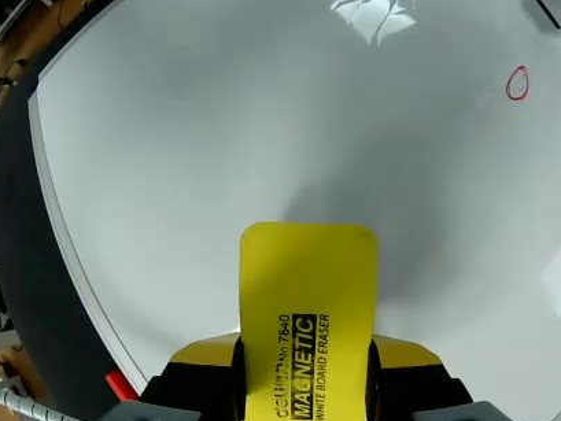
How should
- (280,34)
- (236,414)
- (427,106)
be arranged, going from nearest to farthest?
(236,414)
(427,106)
(280,34)

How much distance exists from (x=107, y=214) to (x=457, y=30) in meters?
0.288

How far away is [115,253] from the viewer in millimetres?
173

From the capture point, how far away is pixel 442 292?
5.54 inches

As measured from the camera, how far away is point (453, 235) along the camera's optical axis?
14.4cm

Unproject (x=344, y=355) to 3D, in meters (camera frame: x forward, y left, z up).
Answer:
(0.089, -0.021, -0.050)

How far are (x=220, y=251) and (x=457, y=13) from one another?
250 millimetres

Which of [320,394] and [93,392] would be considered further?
[93,392]

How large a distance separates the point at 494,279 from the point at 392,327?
71mm

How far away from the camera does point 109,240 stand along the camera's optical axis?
6.89 inches

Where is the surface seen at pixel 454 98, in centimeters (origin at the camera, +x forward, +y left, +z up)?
(15.2, -11.1, 7.4)

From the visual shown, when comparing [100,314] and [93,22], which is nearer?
[100,314]

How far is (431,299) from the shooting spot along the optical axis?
0.141m

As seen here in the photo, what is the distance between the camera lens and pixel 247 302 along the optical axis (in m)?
0.095

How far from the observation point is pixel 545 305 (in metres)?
0.126

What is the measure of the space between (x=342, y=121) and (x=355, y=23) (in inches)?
3.18

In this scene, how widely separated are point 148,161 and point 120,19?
172mm

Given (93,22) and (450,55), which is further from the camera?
(93,22)

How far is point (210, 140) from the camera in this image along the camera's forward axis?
0.171 meters

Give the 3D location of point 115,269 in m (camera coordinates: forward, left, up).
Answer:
(0.172, 0.113, -0.039)

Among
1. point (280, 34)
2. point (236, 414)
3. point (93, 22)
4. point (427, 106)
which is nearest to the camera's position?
point (236, 414)

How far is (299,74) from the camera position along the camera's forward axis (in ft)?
0.551

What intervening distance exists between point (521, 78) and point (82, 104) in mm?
357
